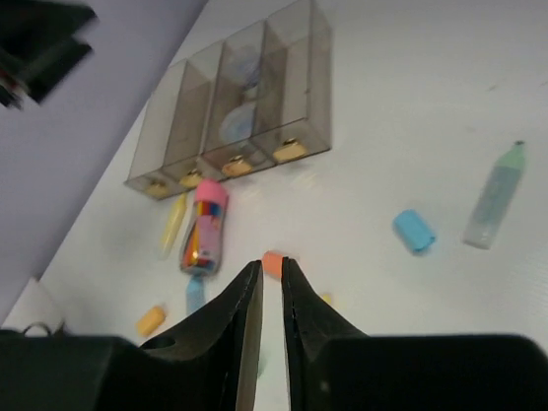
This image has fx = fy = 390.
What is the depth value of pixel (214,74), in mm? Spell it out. six hundred eighty millimetres
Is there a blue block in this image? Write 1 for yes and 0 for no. 1
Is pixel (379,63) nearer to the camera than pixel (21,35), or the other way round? pixel (21,35)
